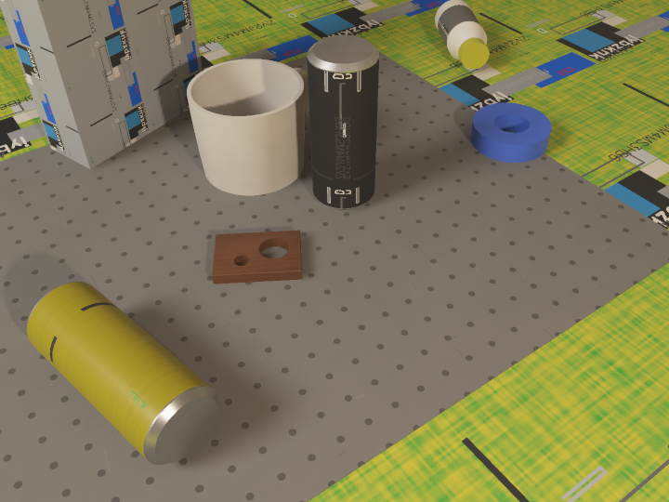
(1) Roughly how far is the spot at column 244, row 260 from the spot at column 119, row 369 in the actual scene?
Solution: approx. 15.7 cm
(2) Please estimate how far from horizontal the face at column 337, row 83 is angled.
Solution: approx. 90°
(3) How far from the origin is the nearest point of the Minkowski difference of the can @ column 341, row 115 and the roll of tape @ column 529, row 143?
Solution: approx. 11.2 cm
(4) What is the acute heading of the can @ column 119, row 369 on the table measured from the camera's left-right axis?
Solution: approx. 42°
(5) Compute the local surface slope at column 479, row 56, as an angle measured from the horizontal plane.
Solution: approx. 90°
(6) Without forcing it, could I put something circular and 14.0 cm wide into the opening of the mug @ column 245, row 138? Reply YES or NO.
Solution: NO
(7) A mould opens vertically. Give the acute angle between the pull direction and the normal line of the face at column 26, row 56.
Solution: approx. 90°
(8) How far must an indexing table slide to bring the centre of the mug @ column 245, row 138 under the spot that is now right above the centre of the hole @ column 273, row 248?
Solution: approx. 12.5 cm
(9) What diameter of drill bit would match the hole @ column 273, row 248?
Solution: approx. 2.3 cm
